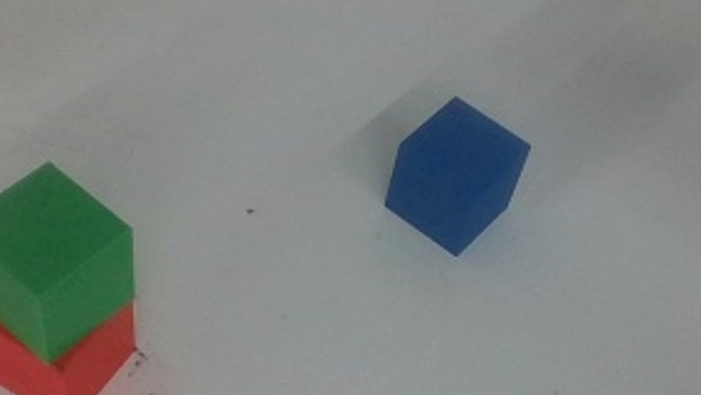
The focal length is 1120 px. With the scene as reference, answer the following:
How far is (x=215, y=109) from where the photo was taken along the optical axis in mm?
641

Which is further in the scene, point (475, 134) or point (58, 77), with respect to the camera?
point (58, 77)

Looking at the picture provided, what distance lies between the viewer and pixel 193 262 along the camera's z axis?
0.572 m

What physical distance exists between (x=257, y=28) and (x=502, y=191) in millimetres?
196

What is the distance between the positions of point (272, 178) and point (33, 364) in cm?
19.3

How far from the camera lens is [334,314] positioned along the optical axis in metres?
0.561

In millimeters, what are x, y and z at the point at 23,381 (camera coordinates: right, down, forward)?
(-144, 81, 486)

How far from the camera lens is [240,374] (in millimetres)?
532

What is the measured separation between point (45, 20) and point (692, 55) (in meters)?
0.401

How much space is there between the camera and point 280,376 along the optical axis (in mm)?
534

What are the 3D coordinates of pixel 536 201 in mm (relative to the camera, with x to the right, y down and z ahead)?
(104, 2, 627)

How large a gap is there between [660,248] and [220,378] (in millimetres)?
255

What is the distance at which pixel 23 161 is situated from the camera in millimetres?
604

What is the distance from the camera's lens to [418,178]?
22.66 inches

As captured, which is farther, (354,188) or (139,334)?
(354,188)

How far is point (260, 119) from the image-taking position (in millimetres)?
640

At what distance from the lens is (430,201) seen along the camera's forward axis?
578mm

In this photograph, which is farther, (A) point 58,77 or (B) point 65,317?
(A) point 58,77

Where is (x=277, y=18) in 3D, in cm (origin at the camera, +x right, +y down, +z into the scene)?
(-4.5, -11.0, 69.5)

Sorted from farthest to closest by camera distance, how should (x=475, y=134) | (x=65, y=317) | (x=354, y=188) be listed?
(x=354, y=188) → (x=475, y=134) → (x=65, y=317)

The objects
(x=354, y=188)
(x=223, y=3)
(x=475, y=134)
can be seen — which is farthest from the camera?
(x=223, y=3)

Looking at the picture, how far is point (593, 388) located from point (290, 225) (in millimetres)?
178

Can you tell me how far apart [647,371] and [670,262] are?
7.5cm
